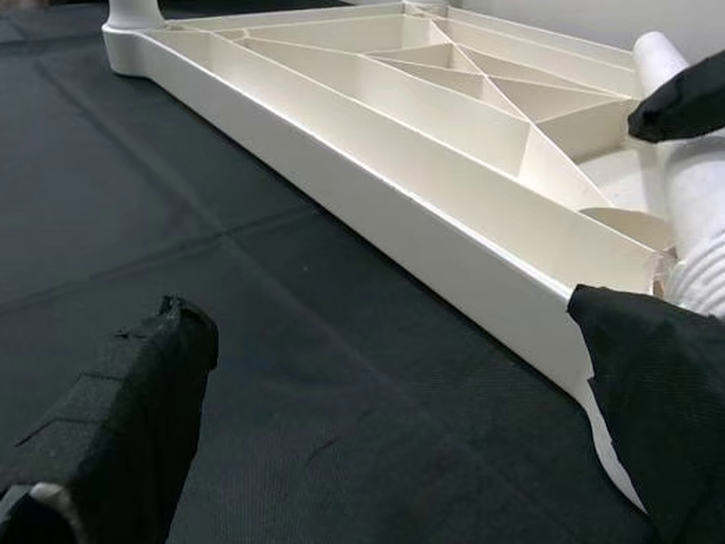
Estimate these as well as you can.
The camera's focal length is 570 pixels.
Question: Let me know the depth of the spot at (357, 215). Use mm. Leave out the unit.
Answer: 283

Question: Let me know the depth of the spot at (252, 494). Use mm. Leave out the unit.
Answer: 173

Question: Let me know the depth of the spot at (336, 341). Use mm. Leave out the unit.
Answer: 233

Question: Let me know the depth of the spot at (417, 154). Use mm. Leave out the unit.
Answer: 304

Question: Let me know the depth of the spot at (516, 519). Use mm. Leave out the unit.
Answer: 173

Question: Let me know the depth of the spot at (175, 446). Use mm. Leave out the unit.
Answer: 83

